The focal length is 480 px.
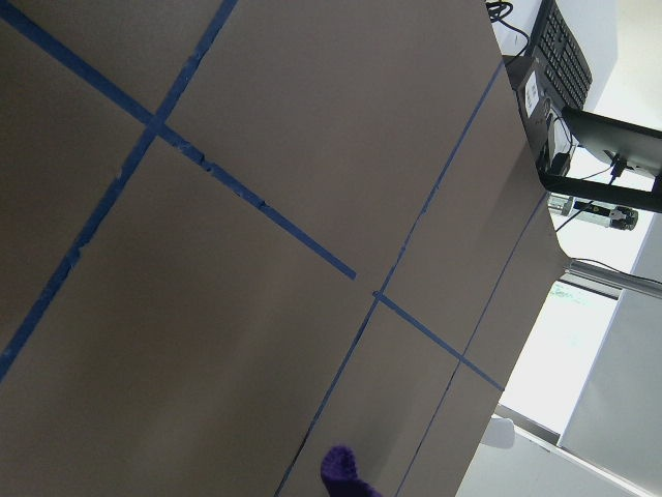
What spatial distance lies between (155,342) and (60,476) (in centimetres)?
12.3

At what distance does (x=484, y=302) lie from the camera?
978mm

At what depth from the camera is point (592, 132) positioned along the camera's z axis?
36.29 inches

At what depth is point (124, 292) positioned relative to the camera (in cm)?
37.0

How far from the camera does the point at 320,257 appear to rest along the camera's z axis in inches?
21.15

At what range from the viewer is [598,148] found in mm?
1013

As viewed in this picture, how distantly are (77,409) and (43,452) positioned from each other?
0.04 metres

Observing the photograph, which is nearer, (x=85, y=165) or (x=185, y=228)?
(x=85, y=165)

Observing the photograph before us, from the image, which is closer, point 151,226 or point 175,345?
point 151,226

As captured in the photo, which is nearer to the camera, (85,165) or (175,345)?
(85,165)

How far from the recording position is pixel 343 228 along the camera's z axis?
21.78 inches

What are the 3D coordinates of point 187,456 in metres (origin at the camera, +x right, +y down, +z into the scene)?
(-0.142, 0.202, 0.474)

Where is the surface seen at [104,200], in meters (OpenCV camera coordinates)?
(-0.159, -0.036, 0.338)

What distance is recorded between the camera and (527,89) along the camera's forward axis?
2.960ft

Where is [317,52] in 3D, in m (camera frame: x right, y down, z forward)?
(-0.013, -0.183, 0.443)

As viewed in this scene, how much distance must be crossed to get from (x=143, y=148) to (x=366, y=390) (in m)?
0.50

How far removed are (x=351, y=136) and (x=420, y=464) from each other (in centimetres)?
74.2

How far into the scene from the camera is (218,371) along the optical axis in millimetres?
472

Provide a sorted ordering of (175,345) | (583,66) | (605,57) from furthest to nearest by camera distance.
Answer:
(605,57)
(583,66)
(175,345)

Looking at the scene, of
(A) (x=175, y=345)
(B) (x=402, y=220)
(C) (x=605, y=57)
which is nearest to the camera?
(A) (x=175, y=345)

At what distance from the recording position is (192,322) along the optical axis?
1.408 ft

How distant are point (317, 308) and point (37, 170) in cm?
33.0

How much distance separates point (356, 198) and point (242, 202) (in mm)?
164
